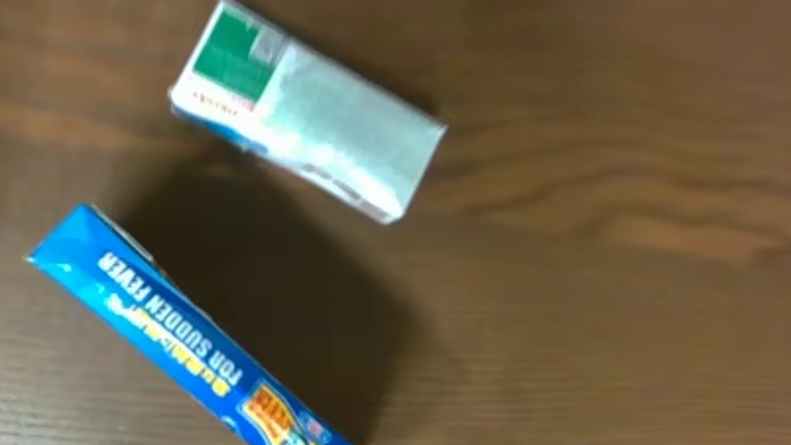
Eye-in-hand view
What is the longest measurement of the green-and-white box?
11.6 cm.
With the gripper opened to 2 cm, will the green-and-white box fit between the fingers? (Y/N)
N.
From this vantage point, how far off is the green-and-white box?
28.4 cm.
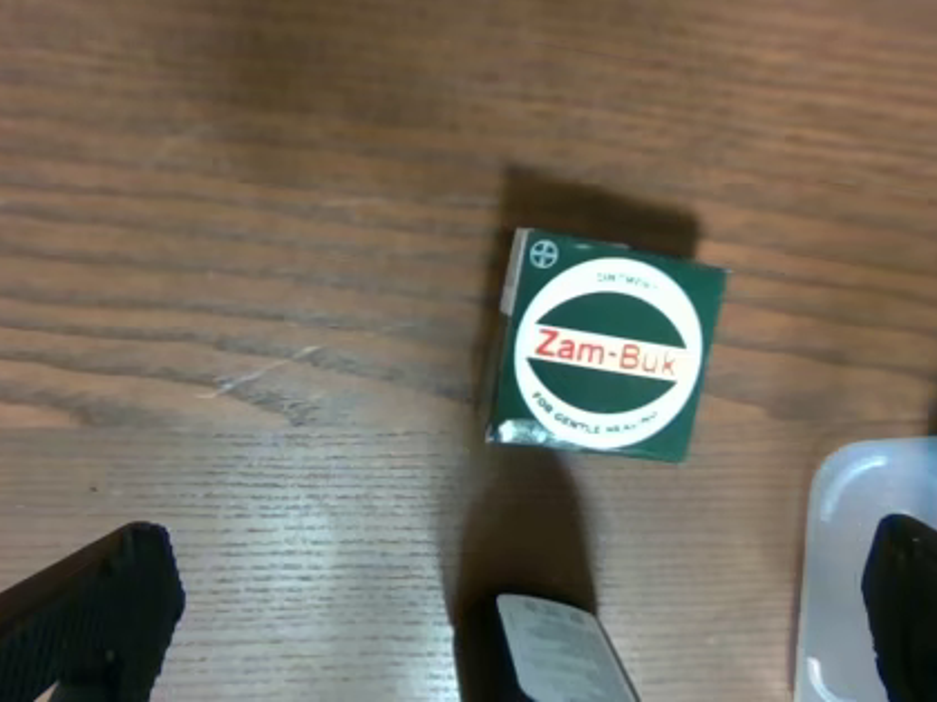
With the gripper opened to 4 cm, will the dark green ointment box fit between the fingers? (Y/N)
N.
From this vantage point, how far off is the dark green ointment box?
20.7 cm.
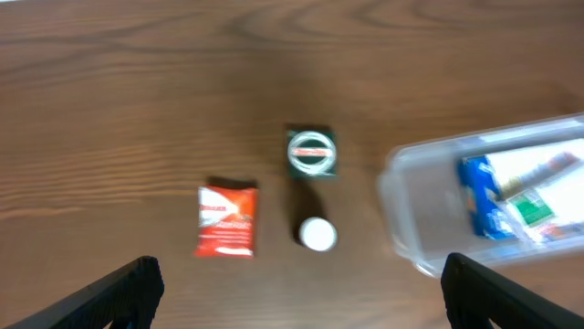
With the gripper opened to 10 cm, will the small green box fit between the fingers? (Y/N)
Y.
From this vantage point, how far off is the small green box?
38.6 cm.
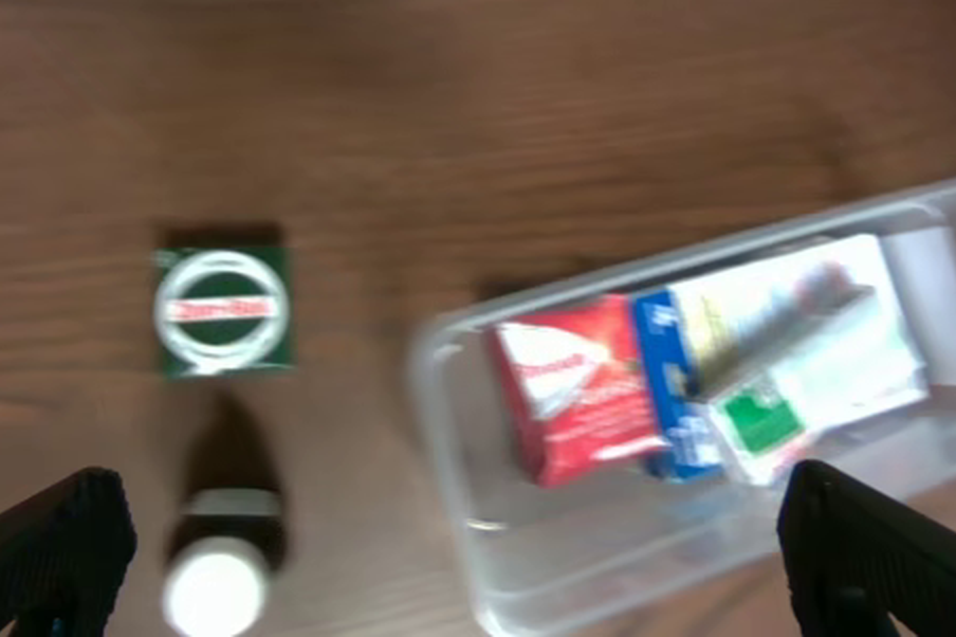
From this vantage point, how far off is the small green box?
32.7 cm.
